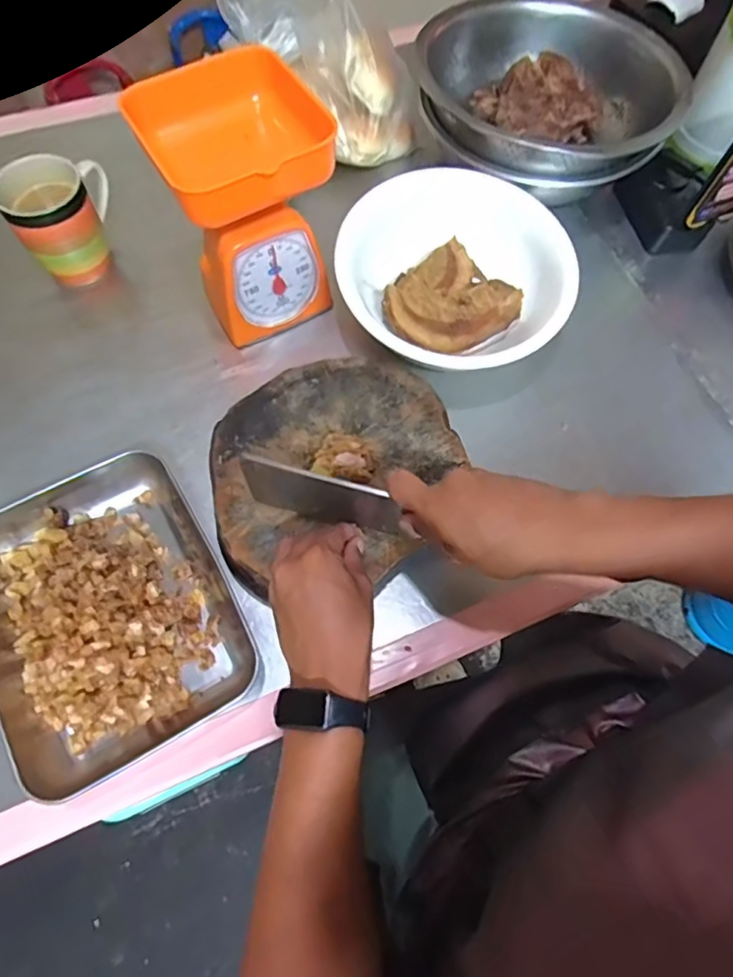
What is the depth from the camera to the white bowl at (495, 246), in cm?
59.8
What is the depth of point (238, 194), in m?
0.495
